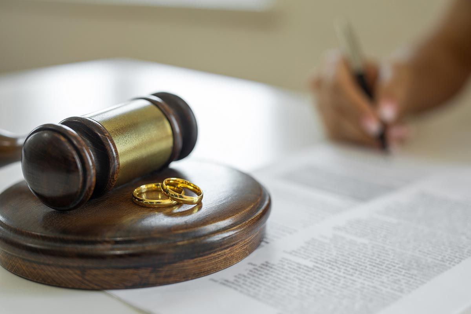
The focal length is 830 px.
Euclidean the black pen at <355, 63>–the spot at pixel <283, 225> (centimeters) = 25
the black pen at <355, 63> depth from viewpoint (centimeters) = 75
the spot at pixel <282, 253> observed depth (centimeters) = 52
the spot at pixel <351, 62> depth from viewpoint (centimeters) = 76
